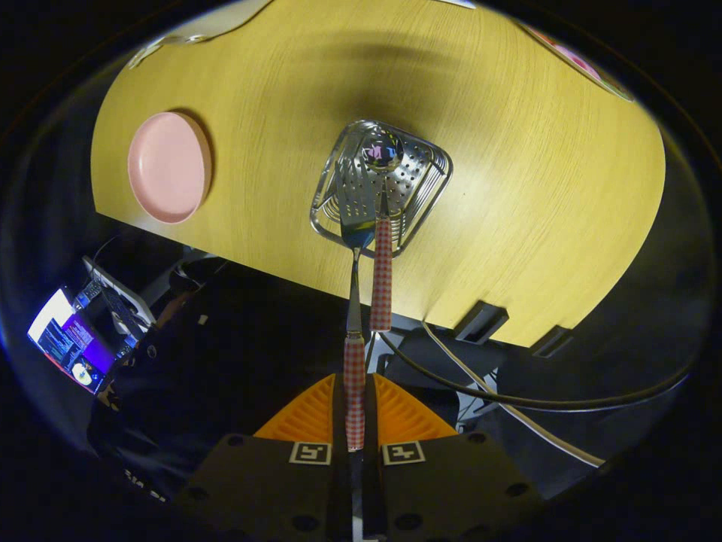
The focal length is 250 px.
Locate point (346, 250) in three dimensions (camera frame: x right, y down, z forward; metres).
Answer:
(-0.019, -0.031, 0.316)

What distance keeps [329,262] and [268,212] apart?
11.3 centimetres

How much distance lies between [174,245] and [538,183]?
151.9 cm

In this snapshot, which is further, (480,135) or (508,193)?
(508,193)

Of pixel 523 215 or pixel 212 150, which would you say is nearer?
pixel 523 215

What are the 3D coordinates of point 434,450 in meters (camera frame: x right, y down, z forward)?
(0.024, 0.066, 0.056)

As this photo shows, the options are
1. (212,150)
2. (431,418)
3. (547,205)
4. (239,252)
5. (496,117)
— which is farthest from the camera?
(239,252)

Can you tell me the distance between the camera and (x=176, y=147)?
23.9 cm

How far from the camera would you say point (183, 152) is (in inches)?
9.60

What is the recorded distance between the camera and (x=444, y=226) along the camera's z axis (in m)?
0.26

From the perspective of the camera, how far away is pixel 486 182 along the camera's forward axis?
212 millimetres

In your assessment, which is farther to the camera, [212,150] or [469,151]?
[212,150]

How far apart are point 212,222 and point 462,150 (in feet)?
1.18

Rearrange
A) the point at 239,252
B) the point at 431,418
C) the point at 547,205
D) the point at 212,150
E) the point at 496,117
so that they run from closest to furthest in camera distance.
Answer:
the point at 431,418 → the point at 496,117 → the point at 547,205 → the point at 212,150 → the point at 239,252

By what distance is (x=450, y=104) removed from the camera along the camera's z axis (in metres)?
0.17

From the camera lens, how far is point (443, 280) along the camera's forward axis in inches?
11.97

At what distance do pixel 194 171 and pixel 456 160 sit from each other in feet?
1.10

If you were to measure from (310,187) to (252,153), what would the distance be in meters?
0.10

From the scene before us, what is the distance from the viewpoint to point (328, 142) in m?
0.23

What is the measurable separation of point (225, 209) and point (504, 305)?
16.86 inches

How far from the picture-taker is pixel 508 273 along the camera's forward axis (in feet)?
0.88

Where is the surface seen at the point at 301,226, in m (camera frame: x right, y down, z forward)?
(-0.076, -0.067, 0.307)

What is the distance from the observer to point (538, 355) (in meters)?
0.34
